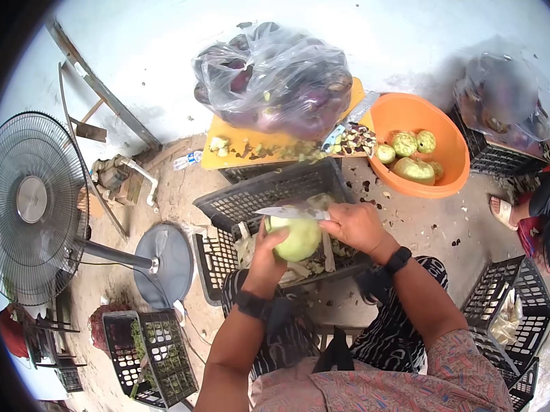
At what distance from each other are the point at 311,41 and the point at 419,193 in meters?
0.600

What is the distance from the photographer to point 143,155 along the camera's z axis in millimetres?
1276

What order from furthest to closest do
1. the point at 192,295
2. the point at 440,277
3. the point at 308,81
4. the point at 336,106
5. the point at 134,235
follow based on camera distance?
the point at 134,235
the point at 192,295
the point at 336,106
the point at 308,81
the point at 440,277

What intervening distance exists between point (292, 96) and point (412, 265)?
432mm

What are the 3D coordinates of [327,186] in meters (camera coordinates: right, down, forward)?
(0.192, -0.072, 0.761)

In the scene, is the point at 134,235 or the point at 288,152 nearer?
the point at 288,152

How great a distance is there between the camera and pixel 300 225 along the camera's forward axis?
0.328m

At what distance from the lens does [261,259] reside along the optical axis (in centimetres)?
32.4

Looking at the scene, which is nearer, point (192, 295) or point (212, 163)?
point (212, 163)

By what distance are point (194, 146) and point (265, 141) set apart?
0.695 m

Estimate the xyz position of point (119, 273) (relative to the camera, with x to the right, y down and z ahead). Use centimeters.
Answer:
(-94.7, 37.4, 95.8)

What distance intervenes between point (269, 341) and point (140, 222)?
3.521 ft

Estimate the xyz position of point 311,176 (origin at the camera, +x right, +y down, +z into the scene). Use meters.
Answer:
(0.117, -0.097, 0.679)

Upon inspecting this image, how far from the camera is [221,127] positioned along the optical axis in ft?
2.452

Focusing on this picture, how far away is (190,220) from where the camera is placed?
0.975 m

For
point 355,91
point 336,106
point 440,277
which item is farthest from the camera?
point 355,91

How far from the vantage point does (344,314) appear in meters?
0.669

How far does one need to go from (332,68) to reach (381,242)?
46.5 cm

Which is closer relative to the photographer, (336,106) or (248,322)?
(248,322)

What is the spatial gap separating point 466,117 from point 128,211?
185.9 cm

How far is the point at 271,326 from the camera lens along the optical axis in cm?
32.0

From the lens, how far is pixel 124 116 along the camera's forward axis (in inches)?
35.02

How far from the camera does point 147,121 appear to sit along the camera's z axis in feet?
3.336
